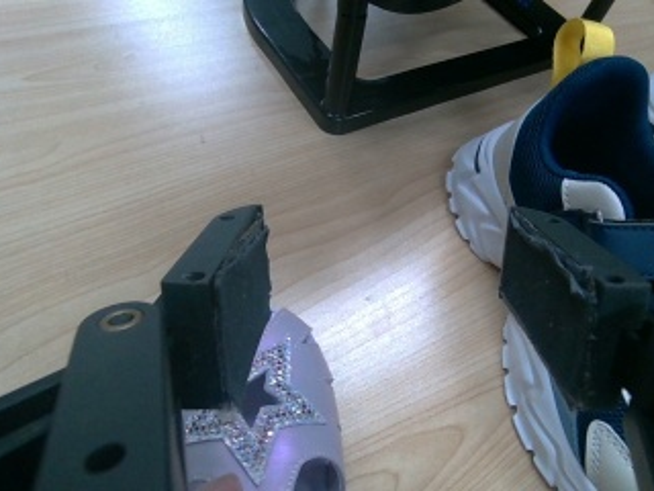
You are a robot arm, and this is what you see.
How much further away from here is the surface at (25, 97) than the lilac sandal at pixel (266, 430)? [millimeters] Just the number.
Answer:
133
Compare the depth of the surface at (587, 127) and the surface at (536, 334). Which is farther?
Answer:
surface at (587, 127)
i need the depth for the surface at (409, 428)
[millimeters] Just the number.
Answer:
196
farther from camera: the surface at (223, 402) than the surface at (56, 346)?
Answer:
No
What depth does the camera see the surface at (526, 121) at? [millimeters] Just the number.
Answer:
207
